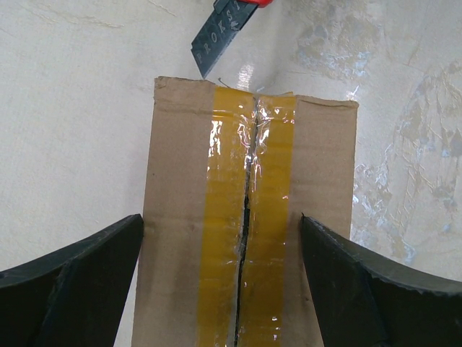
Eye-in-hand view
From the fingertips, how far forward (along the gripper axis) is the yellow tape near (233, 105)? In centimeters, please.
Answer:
5 cm
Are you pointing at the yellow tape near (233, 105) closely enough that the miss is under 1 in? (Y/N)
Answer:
N
